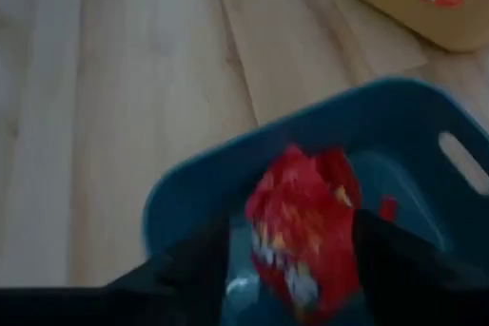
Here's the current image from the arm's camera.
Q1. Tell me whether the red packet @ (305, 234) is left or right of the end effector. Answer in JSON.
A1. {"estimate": "right"}

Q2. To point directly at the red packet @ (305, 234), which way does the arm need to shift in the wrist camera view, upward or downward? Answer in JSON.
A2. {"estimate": "down"}

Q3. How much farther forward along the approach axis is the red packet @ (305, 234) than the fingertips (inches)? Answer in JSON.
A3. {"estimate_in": 1.0}

